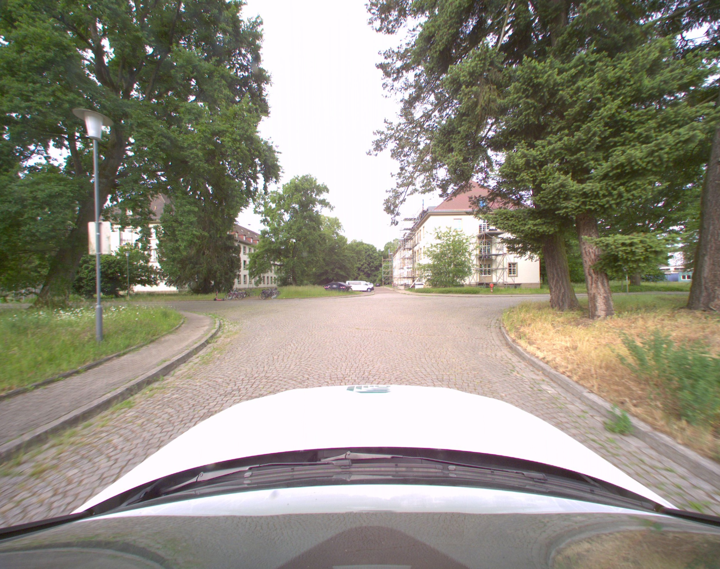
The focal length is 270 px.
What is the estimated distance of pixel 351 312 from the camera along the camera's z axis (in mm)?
13882

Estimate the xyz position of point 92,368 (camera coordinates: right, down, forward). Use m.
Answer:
(-5.08, 1.58, 5.01)

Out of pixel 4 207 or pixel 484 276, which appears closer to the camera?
pixel 4 207

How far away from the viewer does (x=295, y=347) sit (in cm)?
649

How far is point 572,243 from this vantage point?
28.9m

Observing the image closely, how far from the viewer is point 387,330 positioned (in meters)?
8.48

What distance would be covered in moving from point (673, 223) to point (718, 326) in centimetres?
825

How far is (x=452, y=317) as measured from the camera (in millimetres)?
11476

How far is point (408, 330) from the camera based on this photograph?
8436 mm

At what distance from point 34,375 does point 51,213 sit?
11.8m

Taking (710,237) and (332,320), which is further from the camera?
(332,320)

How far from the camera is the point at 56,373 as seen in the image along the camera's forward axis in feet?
14.7

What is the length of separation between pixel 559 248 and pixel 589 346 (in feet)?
17.7

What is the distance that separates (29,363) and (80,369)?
627 mm

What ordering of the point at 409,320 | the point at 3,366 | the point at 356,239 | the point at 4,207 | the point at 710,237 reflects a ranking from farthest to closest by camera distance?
1. the point at 356,239
2. the point at 4,207
3. the point at 409,320
4. the point at 710,237
5. the point at 3,366

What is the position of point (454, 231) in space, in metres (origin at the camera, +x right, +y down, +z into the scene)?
(11.95, -6.85, 36.08)

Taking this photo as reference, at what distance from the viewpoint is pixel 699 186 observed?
6771 mm

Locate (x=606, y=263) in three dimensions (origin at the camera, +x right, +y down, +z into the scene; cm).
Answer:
(621, -50, 693)

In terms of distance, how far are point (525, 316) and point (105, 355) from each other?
35.3 ft

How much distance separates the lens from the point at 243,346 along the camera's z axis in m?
6.88

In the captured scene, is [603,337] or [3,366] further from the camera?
[603,337]

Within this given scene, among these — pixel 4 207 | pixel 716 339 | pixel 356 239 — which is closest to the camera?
pixel 716 339

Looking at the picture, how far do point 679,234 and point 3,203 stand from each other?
23725 mm
